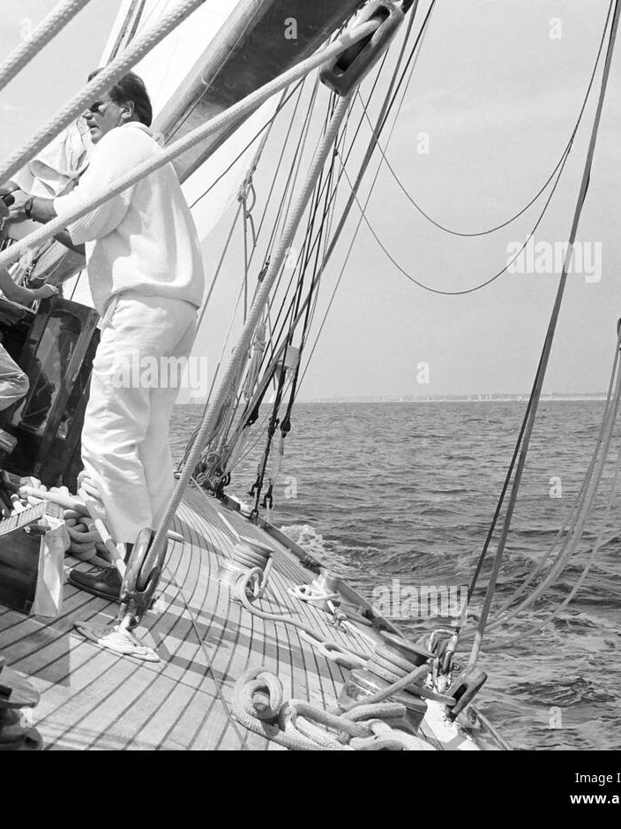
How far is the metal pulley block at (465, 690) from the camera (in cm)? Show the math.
Opposite edges: (482, 670), (445, 717)
Actual size ~ 22.3 cm
Size in the image = sqrt((482 - 445)**2 + (717 - 670)**2) = 60 px
Focal length ~ 1070 px
Distance = focal length * actual size / size in the image = 1070 * 22.3 / 60 = 397.7 cm
